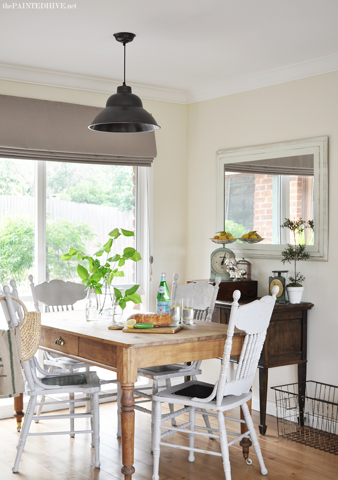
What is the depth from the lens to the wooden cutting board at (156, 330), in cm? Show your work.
Edges: (122, 330), (181, 328)
Real size across the line of sight ≈ 32.9 cm
Size in the image = √((181 − 122)² + (330 − 328)²) = 59 px
Focal length ≈ 540 px
Depth = focal length × real size / size in the image = 540 × 32.9 / 59 = 301.1 cm
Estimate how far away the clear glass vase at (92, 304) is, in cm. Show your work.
Edges: (91, 288), (92, 320)
Real size across the line of sight ≈ 20.3 cm
Size in the image = √((92 − 91)² + (320 − 288)²) = 32 px
Depth = focal length × real size / size in the image = 540 × 20.3 / 32 = 342.6 cm
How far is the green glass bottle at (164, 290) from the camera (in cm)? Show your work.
Edges: (163, 272), (163, 312)
Real size across the line of sight ≈ 24.3 cm
Size in the image = 312 − 272 = 40 px
Depth = focal length × real size / size in the image = 540 × 24.3 / 40 = 328.1 cm
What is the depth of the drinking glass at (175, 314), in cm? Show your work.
Edges: (174, 299), (174, 325)
Real size across the line of sight ≈ 15.2 cm
Size in the image = 325 − 299 = 26 px
Depth = focal length × real size / size in the image = 540 × 15.2 / 26 = 315.7 cm
